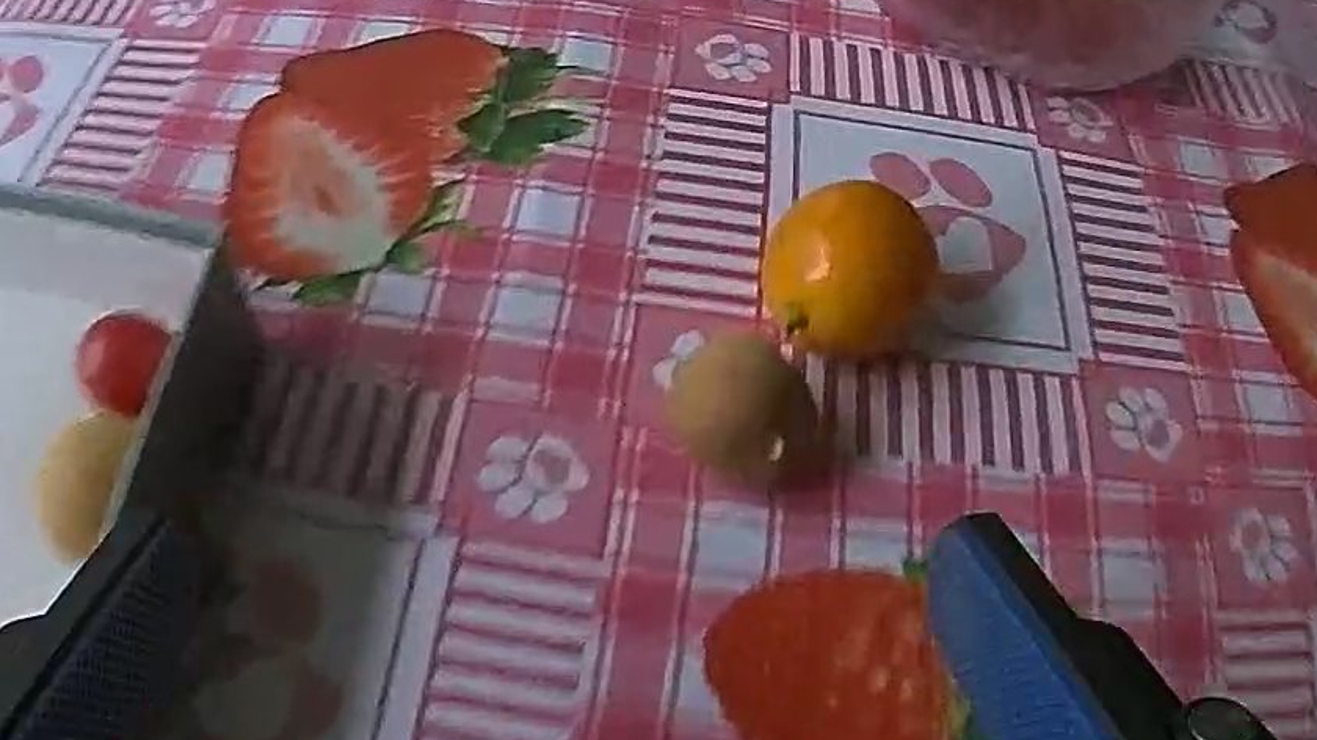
Were the wrist camera rolled upside down about its lens axis, would the orange at <850, 257> show up to the left or right of the red tomato at <119, 356>?
Left.

Which arrow key, left or right, moves a cursor on this image from the red tomato at <119, 356> toward the orange at <850, 257>?
Right.

